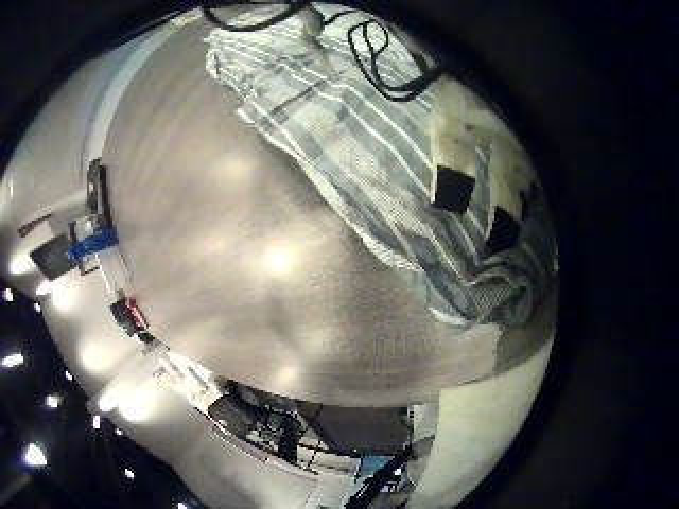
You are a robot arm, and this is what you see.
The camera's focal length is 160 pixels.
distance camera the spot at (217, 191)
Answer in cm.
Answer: 16.0
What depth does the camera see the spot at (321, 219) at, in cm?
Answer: 12.5
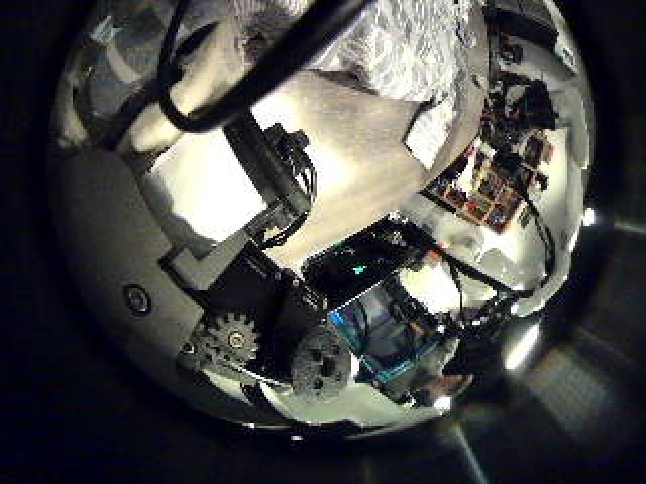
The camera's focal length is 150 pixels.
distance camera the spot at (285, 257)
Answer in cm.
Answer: 21.3
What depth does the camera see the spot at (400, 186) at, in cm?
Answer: 29.3
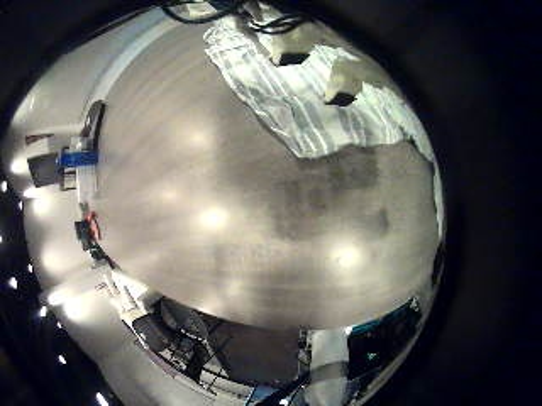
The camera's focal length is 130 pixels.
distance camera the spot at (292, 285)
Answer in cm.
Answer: 14.9
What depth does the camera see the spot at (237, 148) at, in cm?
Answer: 14.3
